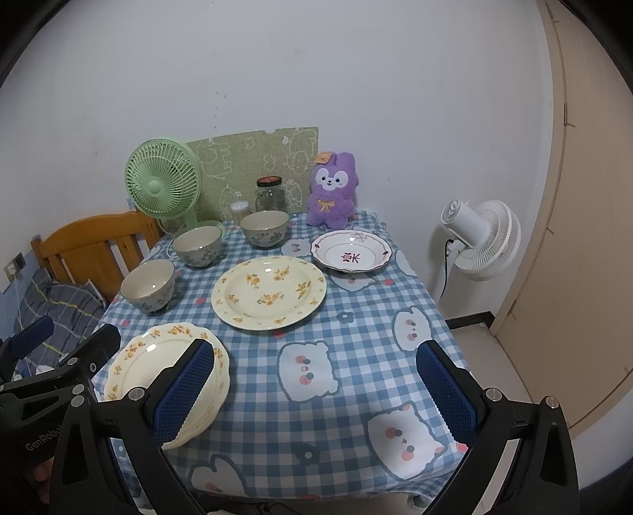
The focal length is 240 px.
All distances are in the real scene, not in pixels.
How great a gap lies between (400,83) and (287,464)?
0.905m

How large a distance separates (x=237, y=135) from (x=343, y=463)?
2.556 feet

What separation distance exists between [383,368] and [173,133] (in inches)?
32.15

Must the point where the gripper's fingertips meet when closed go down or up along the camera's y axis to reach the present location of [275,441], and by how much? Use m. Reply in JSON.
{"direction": "down", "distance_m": 0.164}

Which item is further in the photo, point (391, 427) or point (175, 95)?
point (175, 95)

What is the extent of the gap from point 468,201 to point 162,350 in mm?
891

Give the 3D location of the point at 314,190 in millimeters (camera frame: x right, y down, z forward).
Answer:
(-1, -230, 660)

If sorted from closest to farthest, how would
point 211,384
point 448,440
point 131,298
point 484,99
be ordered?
1. point 448,440
2. point 211,384
3. point 131,298
4. point 484,99

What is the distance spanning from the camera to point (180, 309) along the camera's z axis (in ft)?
1.400

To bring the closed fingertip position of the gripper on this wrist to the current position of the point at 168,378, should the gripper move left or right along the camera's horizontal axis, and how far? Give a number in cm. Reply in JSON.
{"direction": "left", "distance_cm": 5.6}

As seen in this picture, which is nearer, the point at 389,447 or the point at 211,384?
the point at 389,447

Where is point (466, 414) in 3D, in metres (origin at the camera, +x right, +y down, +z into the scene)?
(0.052, 0.048, 0.060)

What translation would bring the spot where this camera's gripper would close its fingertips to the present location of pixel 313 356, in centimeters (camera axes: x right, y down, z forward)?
(-0.3, 8.7, 21.3)

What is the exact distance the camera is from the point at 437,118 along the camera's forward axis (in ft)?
1.987

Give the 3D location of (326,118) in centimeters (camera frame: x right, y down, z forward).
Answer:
(3.5, -44.6, 60.9)

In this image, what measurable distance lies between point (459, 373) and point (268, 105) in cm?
73.7

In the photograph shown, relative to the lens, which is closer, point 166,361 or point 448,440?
point 448,440

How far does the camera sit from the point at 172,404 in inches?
2.62

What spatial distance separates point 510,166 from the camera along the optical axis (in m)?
0.693

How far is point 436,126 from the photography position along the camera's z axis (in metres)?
0.623

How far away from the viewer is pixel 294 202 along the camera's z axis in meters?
0.755

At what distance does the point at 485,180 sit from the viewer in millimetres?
730

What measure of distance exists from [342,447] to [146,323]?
411 millimetres

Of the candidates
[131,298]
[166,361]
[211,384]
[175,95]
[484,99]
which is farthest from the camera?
[484,99]

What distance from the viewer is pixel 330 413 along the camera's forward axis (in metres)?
0.267

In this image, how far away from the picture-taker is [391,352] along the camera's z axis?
340 millimetres

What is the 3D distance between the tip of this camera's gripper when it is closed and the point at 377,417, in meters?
0.208
